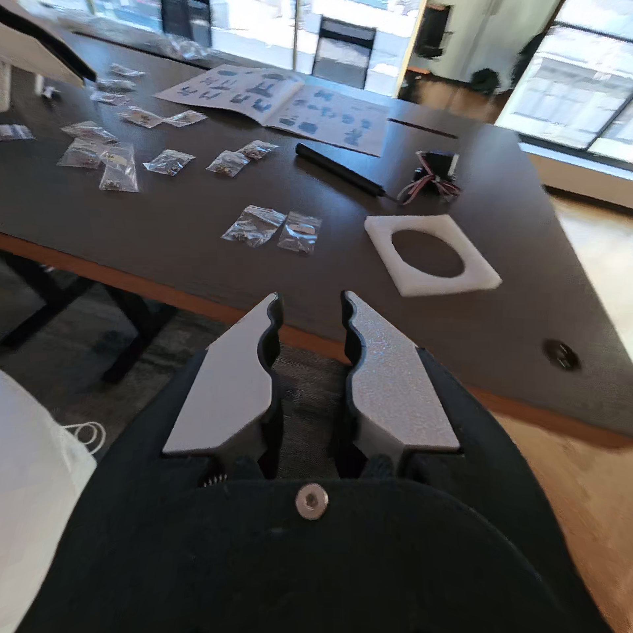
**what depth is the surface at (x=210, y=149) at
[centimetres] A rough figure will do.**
About 39cm

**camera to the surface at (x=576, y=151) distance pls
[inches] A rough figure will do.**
About 115in

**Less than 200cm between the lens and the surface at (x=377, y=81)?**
No

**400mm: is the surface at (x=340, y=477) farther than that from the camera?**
Yes

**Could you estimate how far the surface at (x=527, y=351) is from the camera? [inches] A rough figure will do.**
About 10in

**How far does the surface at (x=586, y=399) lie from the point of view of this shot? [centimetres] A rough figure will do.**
About 23cm

